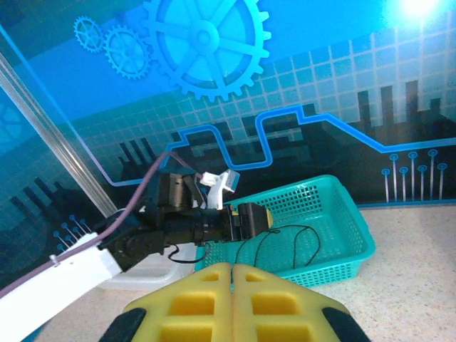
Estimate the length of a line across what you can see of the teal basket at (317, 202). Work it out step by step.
Real size ≈ 35.5 cm
Edges: (196, 265), (363, 219)
Apparent size = √((363 - 196)² + (265 - 219)²) = 173 px
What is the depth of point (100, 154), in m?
0.910
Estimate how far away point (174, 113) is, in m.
0.734
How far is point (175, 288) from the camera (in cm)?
7.2
